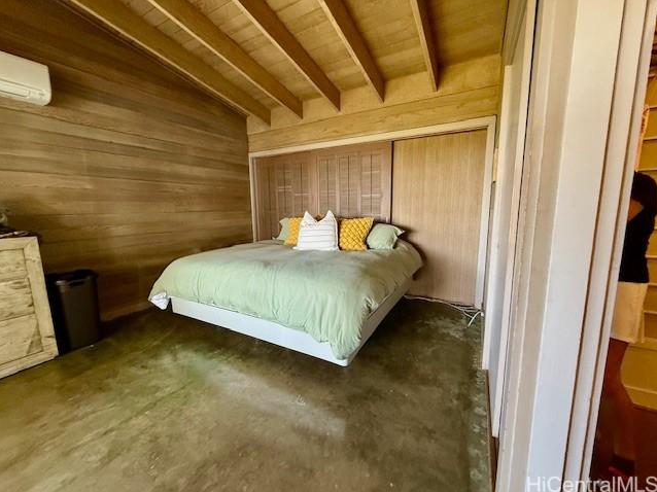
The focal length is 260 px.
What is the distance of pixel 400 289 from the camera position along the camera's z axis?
2519 millimetres

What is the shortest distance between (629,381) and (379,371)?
1380 mm

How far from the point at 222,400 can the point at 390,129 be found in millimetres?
2911

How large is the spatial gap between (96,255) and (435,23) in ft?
11.7

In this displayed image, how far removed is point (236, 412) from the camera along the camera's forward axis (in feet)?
4.77

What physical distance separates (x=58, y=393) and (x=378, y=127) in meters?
3.44

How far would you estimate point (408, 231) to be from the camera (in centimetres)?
307

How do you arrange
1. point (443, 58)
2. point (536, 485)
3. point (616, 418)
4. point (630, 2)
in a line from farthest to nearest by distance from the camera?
point (443, 58) → point (616, 418) → point (536, 485) → point (630, 2)

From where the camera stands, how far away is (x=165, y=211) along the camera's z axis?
117 inches

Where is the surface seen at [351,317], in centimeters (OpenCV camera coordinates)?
(14, 42, 152)

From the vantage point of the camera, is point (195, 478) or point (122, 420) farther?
point (122, 420)

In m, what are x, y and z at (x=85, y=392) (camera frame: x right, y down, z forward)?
(-1.48, 0.89, 1.60)

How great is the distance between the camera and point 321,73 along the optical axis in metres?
2.75

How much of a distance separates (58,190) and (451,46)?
3612 millimetres

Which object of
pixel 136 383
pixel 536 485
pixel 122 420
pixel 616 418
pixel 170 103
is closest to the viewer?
pixel 536 485

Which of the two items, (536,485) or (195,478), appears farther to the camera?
(195,478)

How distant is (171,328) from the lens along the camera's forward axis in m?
2.43

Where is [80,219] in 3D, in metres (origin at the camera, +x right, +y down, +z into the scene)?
(-2.23, -0.24, 2.37)

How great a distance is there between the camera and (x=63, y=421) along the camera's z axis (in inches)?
54.6

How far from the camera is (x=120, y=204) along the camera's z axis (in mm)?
2619

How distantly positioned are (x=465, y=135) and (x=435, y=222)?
93cm

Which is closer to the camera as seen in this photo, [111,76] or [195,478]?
[195,478]

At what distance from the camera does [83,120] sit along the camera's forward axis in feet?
7.68
